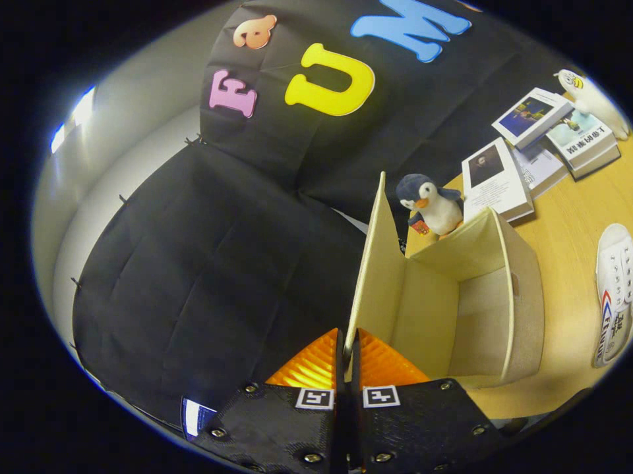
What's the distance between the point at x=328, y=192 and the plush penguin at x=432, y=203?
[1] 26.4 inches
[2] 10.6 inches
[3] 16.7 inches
1
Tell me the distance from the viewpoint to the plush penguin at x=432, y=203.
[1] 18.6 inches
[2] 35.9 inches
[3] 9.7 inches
1
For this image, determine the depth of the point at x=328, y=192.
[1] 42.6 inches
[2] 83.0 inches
1
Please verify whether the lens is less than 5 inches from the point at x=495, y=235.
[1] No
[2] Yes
1
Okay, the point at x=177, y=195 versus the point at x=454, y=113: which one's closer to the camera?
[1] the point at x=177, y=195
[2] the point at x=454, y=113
2
